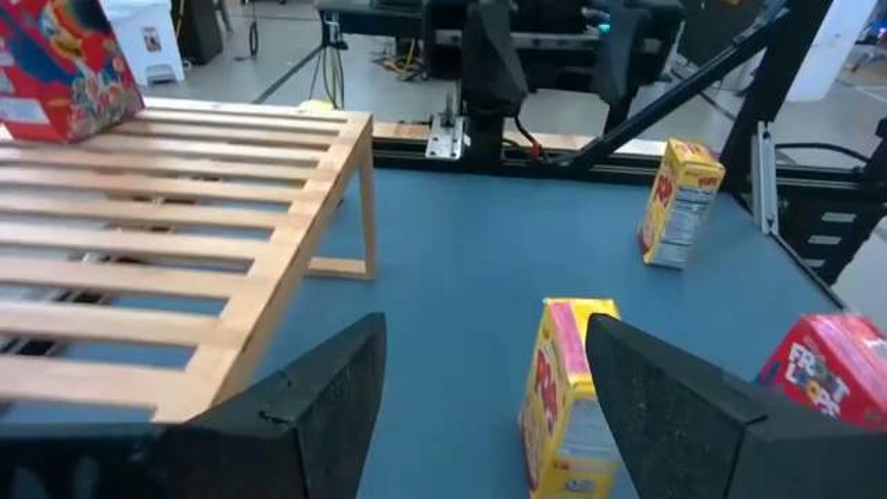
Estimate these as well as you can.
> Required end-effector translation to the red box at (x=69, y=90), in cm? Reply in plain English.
Approximately 25.7 cm to the left, 5.7 cm up and 21.1 cm forward.
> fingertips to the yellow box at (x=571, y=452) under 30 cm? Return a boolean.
true
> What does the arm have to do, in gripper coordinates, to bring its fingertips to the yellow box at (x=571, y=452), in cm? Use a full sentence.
Move 5.7 cm to the right, 12.9 cm down and 9.6 cm forward.
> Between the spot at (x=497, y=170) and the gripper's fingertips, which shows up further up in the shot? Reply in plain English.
In the shot, the spot at (x=497, y=170) appears further up.
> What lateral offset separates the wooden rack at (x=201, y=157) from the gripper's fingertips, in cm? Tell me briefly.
Roughly 17.6 cm to the left.
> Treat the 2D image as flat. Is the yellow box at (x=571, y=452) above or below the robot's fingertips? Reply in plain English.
The yellow box at (x=571, y=452) appears below the robot's fingertips in the 2D image.
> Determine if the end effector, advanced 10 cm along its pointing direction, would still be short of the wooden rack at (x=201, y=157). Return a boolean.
true
